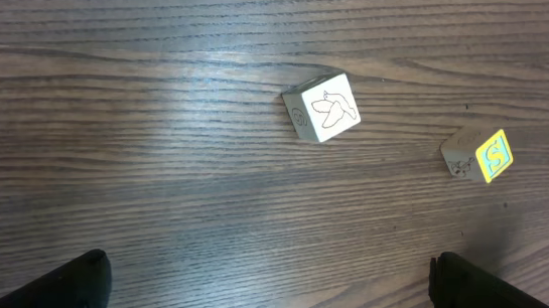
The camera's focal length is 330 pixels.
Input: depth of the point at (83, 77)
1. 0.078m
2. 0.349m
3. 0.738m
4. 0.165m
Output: 4
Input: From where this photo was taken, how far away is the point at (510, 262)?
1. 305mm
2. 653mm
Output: 1
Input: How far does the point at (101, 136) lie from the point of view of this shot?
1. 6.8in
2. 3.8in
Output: 1
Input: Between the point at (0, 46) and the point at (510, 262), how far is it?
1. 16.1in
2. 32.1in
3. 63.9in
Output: 1
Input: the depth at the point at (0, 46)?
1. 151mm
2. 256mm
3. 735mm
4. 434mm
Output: 1
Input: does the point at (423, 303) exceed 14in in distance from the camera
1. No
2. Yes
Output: 1
